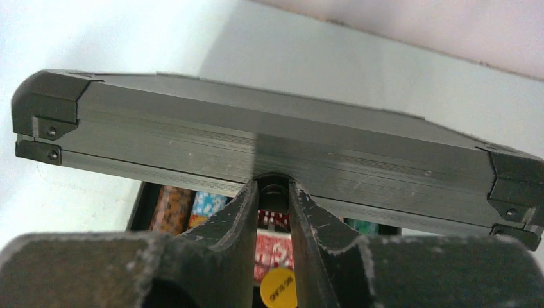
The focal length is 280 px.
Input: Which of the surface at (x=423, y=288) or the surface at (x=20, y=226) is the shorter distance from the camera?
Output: I'd say the surface at (x=423, y=288).
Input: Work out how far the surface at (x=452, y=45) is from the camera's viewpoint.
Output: 468 mm from the camera.
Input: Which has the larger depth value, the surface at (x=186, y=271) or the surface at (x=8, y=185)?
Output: That would be the surface at (x=8, y=185).
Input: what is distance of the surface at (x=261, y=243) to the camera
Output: Its depth is about 335 mm.
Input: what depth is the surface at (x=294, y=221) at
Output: Roughly 106 mm from the viewpoint.
